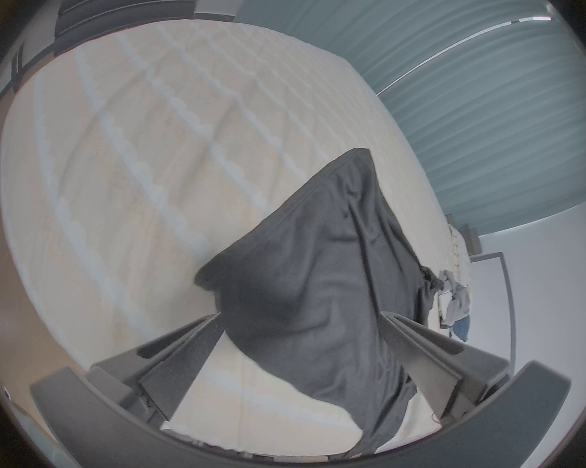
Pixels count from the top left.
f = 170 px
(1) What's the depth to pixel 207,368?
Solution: about 10.4 cm
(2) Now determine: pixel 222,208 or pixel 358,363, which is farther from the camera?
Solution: pixel 358,363
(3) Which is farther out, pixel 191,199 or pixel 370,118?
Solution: pixel 370,118
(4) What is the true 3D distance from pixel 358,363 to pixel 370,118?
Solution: about 70.6 cm
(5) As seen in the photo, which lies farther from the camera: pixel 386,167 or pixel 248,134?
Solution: pixel 386,167
